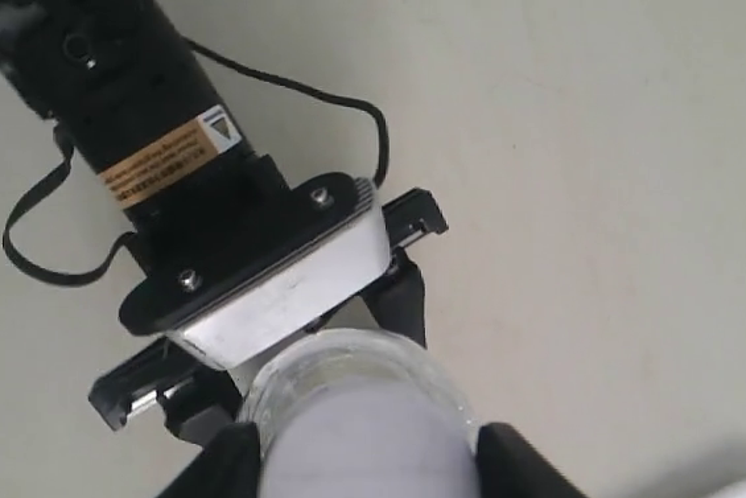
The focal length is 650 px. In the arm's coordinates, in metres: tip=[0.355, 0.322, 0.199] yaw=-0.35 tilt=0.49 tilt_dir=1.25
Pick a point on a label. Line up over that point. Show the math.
Label: at (210, 135)
Where the gripper would land: (362, 411)
Offset right in the image ≈ -0.059 m
Offset up in the image ≈ 0.106 m
Image right, in the arm's axes = (cos(yaw), sin(yaw)) = (cos(-0.35), sin(-0.35)) = (0.939, -0.343)
Image up, in the arm's axes = (-sin(yaw), cos(yaw)) = (0.343, 0.939)
Move = offset right × image right + offset up × image up = -0.059 × (0.939, -0.343) + 0.106 × (0.343, 0.939) = (-0.019, 0.120) m
New position = tip + move = (0.355, 0.322) + (-0.019, 0.120) = (0.336, 0.442) m
Length of the move = √((-0.019)² + 0.120²) = 0.121 m
Already lined up (within 0.02 m)? 0.121 ≥ 0.02, so no
